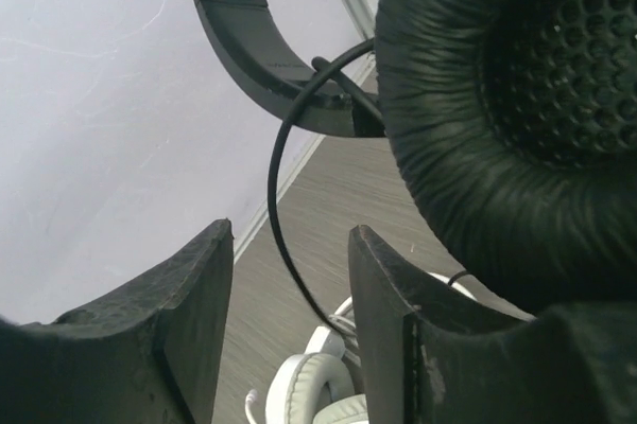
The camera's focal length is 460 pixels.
Find: distance between gripper tips and the ear cup seen at (311, 383).
Answer: 30.1 centimetres
